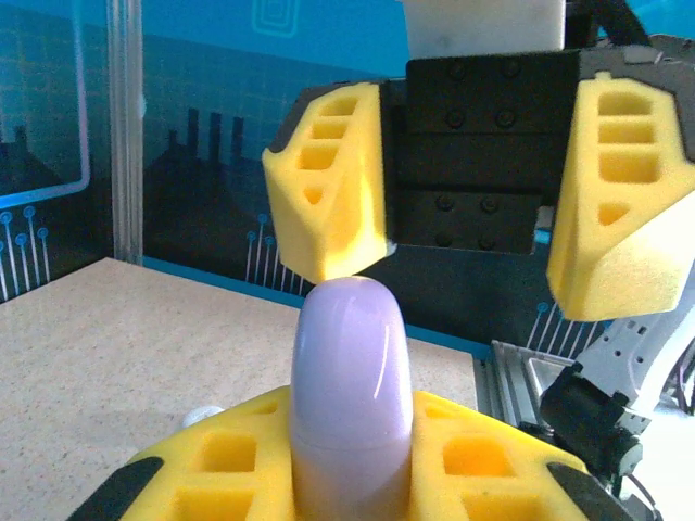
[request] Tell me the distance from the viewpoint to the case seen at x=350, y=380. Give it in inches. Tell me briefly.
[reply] 2.5 in, roughly.
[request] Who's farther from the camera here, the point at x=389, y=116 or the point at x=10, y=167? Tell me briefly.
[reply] It's the point at x=10, y=167.
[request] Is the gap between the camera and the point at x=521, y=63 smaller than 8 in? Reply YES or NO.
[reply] YES
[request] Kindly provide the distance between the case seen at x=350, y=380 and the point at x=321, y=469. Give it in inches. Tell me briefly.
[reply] It comes to 0.5 in.
